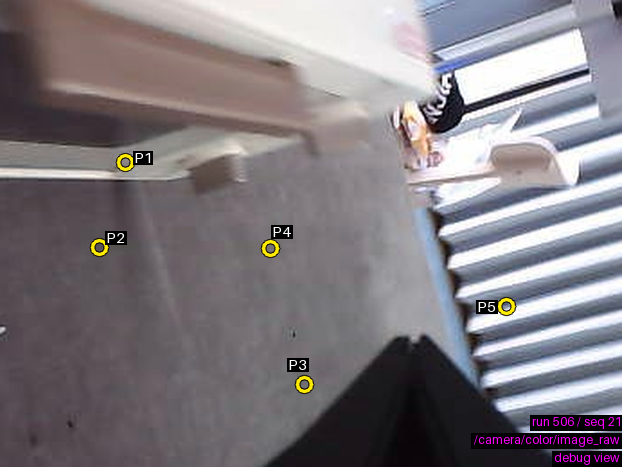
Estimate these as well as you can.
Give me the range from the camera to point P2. 18.7 in
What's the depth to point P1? 16.9 in
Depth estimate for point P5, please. 105.6 in
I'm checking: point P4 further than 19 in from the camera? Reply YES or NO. YES
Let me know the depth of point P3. 25.5 in
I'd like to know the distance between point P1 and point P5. 94.0 in
